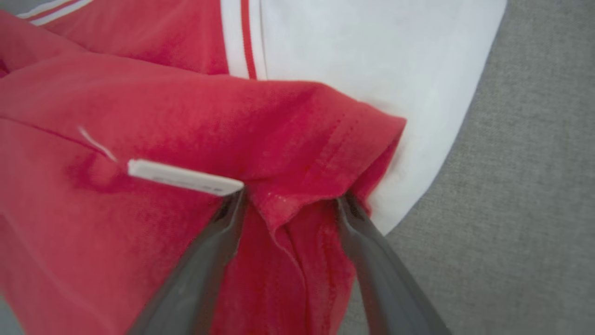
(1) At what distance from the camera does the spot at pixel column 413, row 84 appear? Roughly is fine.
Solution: About 4 inches from the camera.
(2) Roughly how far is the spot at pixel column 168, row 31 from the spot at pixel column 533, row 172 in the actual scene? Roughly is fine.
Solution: Approximately 7 inches.
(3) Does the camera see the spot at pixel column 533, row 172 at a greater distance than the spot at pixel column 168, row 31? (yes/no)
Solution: No.
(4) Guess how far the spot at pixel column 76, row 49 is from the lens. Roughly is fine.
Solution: The spot at pixel column 76, row 49 sits about 5 inches away.
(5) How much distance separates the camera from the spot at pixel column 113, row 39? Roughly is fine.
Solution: About 5 inches from the camera.
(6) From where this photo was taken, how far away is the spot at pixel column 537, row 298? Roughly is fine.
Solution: About 3 inches.
